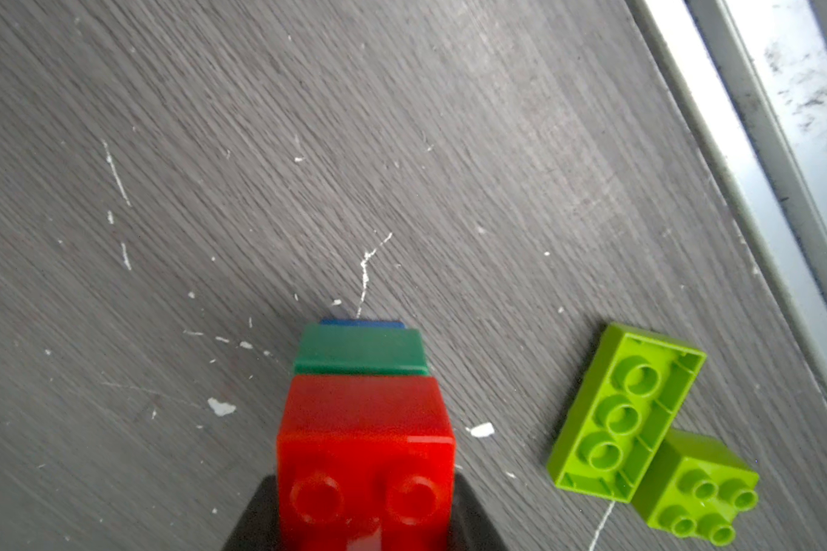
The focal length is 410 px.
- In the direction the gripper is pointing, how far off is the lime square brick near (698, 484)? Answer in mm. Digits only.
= 36
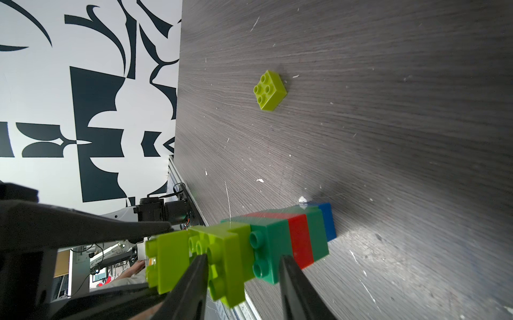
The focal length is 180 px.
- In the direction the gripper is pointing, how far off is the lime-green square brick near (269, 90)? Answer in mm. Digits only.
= 162
